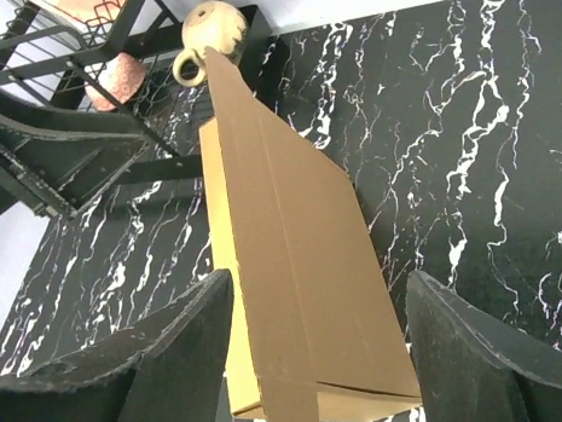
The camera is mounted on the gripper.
Estimate the camera's range to pixel <132, 285>. I need it in centimetres. Leave out the unit.

68.2

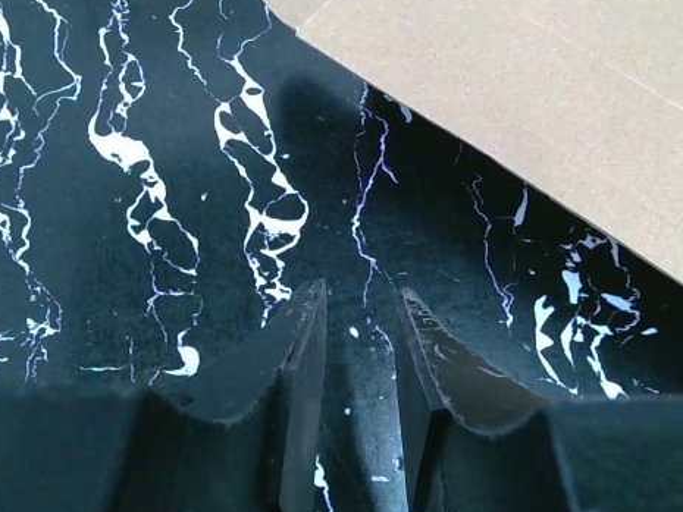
Estimate the camera's range to pixel <310, 352>. I need it in centimetres. Leave out the unit.

11.5

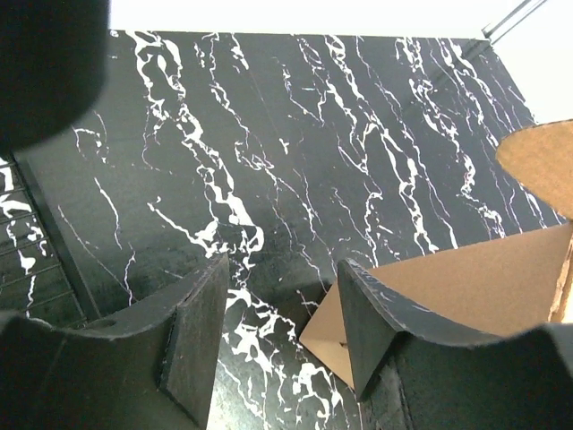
Estimate the camera's range to pixel <66, 122>. I need it in centimetres. Leave out the unit.

24.5

